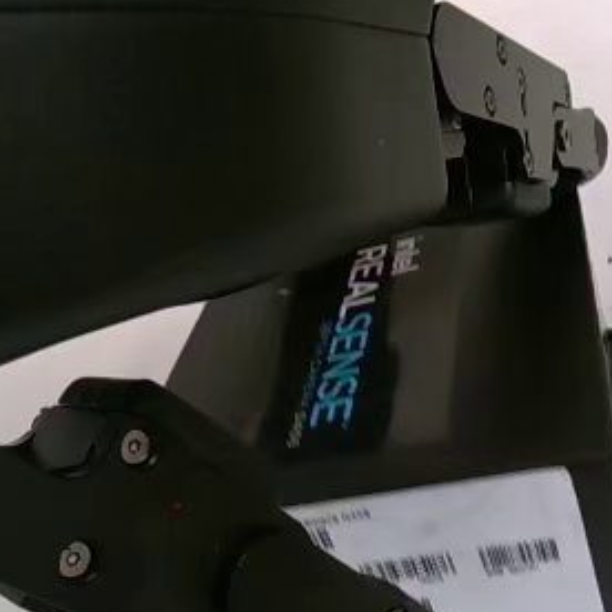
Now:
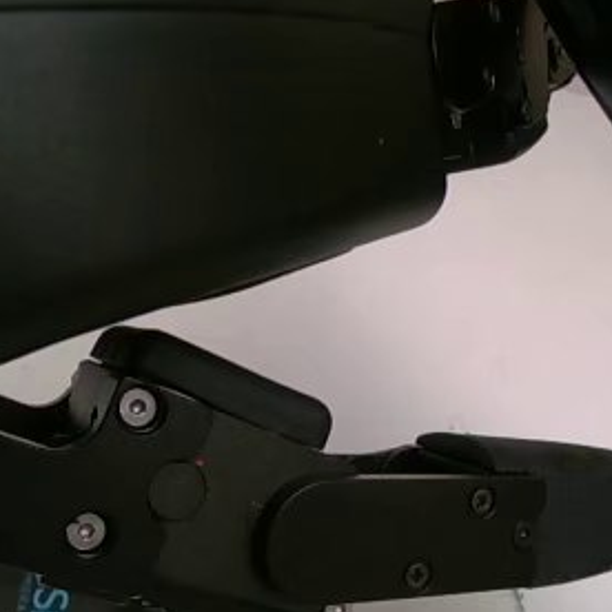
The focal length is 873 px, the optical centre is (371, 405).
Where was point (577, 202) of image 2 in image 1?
out of view
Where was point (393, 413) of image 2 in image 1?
out of view
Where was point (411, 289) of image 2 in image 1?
out of view
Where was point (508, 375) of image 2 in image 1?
out of view
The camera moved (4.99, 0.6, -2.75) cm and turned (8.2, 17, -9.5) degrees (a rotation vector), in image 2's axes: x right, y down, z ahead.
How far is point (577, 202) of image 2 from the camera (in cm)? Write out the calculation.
Match in image 1: out of view, so can't triangulate
Depth by eye: about 53.3 cm
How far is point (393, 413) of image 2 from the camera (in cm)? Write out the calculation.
Match in image 1: out of view, so can't triangulate
Depth by eye: about 34.3 cm
